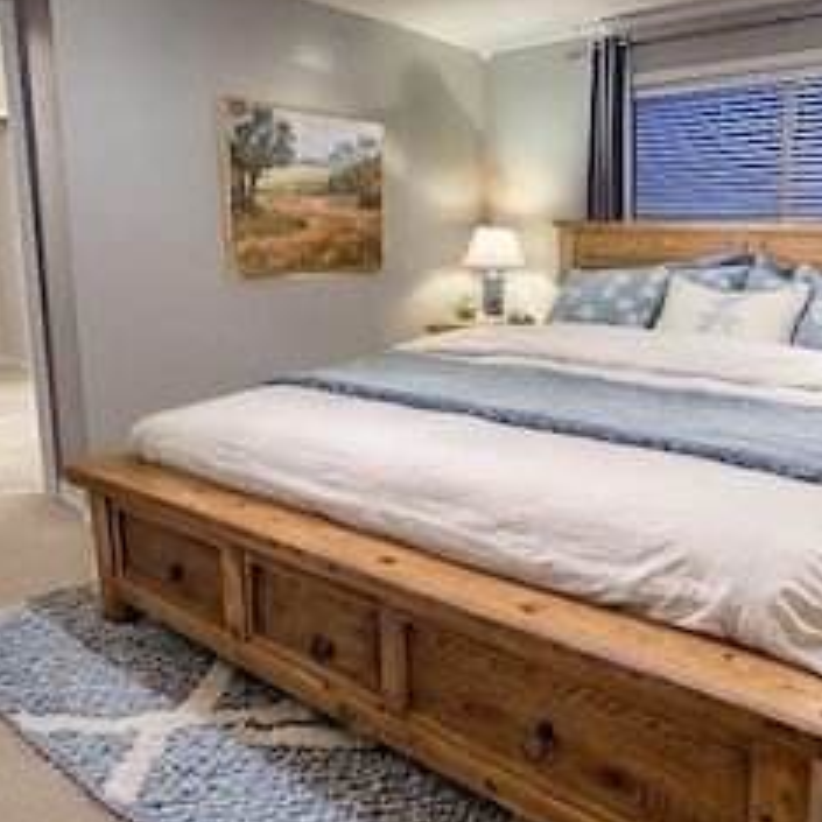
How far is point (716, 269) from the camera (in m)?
3.712
